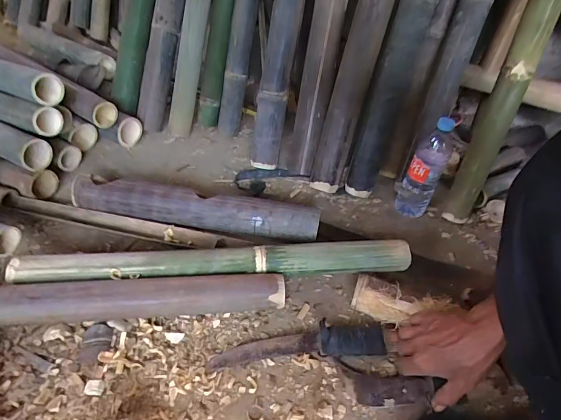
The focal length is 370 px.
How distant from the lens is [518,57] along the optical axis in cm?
69.9

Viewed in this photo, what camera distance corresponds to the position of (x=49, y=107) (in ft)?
2.516

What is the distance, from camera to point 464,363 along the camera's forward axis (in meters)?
0.452

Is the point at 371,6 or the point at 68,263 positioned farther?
the point at 371,6

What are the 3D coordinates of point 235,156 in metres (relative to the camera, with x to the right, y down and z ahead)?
(-0.115, -0.137, 0.955)

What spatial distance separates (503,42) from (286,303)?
839 millimetres

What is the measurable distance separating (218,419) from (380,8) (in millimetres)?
787

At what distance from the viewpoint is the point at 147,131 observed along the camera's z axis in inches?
39.40

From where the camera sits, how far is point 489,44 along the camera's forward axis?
913mm

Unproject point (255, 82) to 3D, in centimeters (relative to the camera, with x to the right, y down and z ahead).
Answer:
(-8.1, -41.8, 121.9)

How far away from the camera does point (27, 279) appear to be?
57.3cm

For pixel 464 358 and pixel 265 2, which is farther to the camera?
pixel 265 2

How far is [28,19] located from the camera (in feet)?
4.763

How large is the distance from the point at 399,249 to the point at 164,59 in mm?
751

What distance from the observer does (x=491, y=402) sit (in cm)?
52.5

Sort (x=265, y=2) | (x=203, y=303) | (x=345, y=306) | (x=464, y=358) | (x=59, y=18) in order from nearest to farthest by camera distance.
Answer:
(x=464, y=358), (x=203, y=303), (x=345, y=306), (x=265, y=2), (x=59, y=18)

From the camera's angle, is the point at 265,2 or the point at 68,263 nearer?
the point at 68,263

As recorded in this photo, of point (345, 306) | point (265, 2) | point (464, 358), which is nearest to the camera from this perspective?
point (464, 358)

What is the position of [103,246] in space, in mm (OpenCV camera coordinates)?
(-338, 69, 707)

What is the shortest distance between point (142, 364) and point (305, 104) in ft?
2.167

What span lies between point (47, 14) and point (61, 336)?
1397 millimetres

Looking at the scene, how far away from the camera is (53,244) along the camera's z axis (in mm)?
700

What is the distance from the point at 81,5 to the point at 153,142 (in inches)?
34.08
